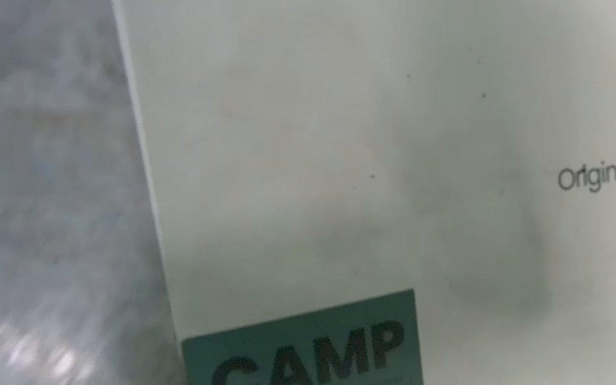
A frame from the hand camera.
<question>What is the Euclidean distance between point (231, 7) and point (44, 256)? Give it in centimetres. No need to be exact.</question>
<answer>Approximately 6 cm.</answer>
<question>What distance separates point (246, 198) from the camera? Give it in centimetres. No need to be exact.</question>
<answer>Approximately 10 cm.</answer>
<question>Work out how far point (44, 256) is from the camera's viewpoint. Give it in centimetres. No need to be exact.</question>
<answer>Approximately 10 cm.</answer>
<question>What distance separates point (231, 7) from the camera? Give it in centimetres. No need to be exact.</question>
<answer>Approximately 10 cm.</answer>
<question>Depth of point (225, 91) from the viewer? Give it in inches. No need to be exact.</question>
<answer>Approximately 4 in.</answer>
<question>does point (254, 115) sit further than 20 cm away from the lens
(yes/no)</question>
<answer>No.</answer>
